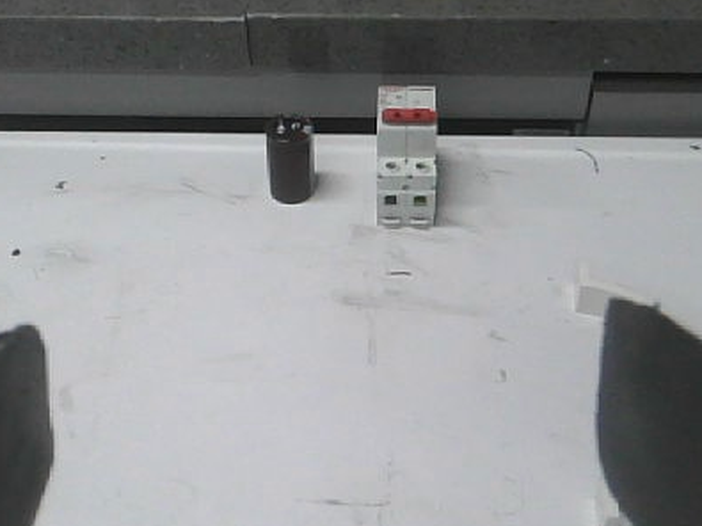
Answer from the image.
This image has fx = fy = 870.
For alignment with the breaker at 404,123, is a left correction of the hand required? No.
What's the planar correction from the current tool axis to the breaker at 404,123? Right: 1.9 inches and down: 3.8 inches.
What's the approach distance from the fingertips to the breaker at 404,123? 15.5 inches.
